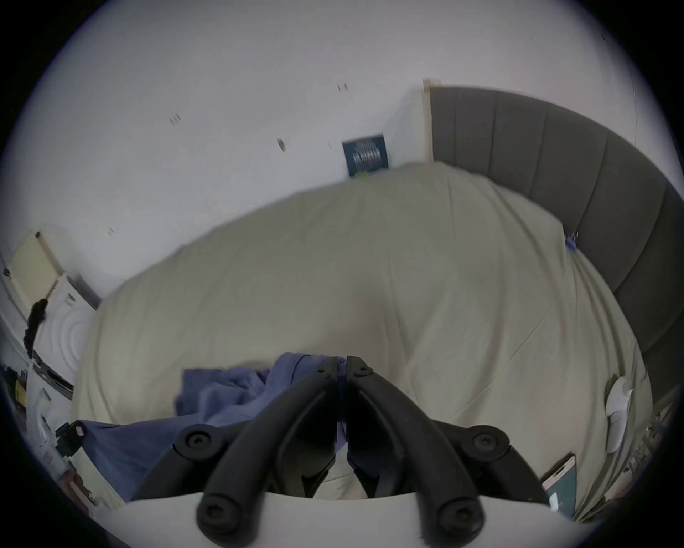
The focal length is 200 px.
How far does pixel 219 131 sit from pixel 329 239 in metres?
0.606

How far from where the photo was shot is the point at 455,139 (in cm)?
51.4

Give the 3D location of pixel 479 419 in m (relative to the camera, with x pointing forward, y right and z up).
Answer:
(0.164, 0.166, -0.175)

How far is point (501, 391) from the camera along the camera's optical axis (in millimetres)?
175

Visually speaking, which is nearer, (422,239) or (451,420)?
(451,420)

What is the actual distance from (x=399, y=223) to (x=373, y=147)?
497 mm

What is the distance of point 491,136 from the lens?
1.203 feet

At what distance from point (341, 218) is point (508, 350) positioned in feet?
1.464

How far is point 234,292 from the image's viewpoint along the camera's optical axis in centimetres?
39.8

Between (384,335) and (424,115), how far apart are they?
2.864 feet

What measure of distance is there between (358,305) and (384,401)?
0.249 m

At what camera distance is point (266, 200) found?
2.492 feet

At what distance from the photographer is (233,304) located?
376 millimetres

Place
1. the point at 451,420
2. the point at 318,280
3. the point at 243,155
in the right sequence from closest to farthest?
1. the point at 451,420
2. the point at 318,280
3. the point at 243,155

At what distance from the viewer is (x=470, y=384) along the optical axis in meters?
0.196

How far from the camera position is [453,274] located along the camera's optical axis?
30.5cm

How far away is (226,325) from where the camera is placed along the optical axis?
1.117 ft

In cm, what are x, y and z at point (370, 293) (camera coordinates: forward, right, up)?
(32.4, 4.6, -3.2)

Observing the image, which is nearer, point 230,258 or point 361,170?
point 230,258

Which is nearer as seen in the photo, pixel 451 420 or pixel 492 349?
pixel 451 420

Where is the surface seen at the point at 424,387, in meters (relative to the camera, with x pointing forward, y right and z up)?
(0.212, 0.102, -0.141)

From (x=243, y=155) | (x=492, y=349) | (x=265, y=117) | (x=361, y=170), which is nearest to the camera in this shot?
(x=492, y=349)

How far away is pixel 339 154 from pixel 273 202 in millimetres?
326
